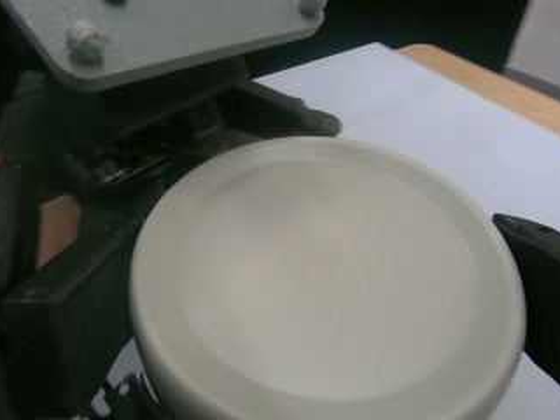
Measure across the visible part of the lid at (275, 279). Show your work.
Actual size ≈ 7.5 cm
Edges: (132, 279), (518, 279)
Size in pixels = 518 - 132 = 386 px
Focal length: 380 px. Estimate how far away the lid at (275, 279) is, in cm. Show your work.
Depth = focal length · actual size / size in pixels = 380 · 7.5 / 386 = 7.4 cm
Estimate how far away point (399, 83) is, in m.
0.482
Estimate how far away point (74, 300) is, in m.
0.063
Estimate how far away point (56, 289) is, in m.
0.060
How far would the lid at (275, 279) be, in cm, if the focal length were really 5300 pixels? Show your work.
Depth = focal length · actual size / size in pixels = 5300 · 7.5 / 386 = 103.0 cm
